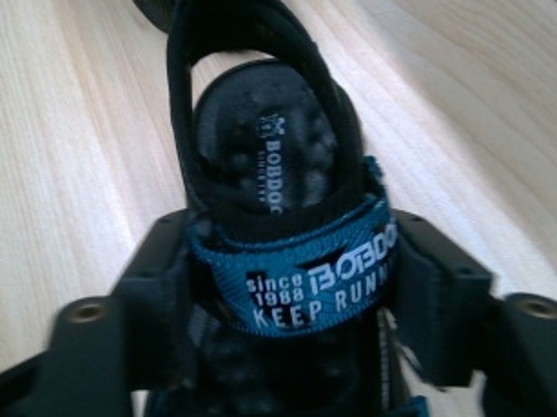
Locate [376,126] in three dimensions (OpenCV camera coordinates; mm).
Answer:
(43, -37, 178)

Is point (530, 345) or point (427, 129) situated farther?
point (427, 129)

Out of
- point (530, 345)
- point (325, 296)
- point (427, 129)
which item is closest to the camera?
point (530, 345)

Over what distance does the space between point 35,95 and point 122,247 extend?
10.0 centimetres

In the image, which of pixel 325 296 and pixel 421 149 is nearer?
pixel 325 296

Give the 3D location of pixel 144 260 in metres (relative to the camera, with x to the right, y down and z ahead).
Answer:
(-0.027, 0.010, 0.077)

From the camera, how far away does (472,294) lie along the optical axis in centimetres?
7.2

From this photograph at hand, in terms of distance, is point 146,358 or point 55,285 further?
point 55,285

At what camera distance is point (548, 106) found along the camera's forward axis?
177mm

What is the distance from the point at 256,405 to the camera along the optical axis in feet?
0.282

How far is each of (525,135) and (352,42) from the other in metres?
0.087

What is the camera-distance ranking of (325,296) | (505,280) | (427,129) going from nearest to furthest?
1. (325,296)
2. (505,280)
3. (427,129)

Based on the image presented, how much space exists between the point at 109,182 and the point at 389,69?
5.51 inches

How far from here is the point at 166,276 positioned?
71 mm

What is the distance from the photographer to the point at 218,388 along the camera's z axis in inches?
3.43

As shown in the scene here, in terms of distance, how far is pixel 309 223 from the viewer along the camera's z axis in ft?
0.278

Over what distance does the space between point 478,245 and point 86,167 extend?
0.173 meters

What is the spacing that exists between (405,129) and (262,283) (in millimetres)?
122

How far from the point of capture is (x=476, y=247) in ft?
0.520

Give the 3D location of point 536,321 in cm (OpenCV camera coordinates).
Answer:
(4.1, 1.8, 6.5)

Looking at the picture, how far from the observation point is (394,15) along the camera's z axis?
197 millimetres

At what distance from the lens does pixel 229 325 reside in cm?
8.9

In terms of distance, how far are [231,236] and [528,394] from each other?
0.190ft
